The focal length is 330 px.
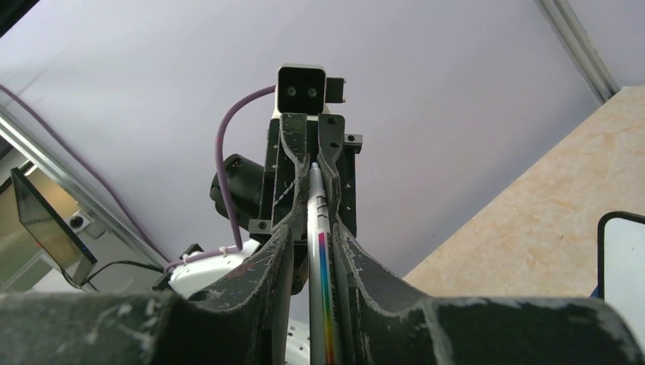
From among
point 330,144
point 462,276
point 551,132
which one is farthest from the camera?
point 551,132

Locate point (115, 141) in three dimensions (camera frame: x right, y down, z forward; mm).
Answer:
(-442, -91, 694)

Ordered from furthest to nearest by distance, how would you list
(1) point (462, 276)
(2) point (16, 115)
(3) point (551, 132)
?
(3) point (551, 132) → (2) point (16, 115) → (1) point (462, 276)

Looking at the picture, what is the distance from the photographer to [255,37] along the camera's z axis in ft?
2.229

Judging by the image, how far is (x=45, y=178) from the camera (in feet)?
2.250

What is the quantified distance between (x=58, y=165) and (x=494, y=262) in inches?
35.20

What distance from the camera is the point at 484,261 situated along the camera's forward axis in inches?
24.30

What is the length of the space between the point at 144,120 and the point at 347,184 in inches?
23.93

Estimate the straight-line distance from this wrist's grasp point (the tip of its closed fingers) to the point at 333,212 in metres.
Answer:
0.023

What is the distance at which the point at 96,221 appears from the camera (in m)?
0.705

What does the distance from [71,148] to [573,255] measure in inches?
37.55

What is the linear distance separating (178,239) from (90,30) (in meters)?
0.464

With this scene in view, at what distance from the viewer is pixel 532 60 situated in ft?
2.422

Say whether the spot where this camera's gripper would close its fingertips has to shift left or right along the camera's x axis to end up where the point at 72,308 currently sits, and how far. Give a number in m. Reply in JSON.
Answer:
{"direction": "left", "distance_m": 0.021}

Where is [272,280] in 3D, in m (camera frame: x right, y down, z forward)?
(-0.013, 0.026, 0.088)

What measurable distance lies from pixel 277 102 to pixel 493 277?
0.502 metres

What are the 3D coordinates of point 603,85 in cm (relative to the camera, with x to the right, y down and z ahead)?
(63.9, -22.6, 74.0)

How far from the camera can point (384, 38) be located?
70.3 cm

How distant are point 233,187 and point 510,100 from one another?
702 mm

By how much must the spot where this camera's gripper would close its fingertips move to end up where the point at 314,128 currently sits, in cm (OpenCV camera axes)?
(-0.3, -6.6, 11.7)

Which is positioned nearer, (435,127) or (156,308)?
(156,308)

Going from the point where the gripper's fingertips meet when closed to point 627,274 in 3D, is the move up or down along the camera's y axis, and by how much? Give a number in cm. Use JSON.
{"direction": "down", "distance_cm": 5.5}

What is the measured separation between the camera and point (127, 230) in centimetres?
71.7

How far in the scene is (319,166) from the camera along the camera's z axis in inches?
7.73

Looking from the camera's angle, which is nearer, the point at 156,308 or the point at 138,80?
the point at 156,308

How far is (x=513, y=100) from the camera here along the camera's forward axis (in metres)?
0.753
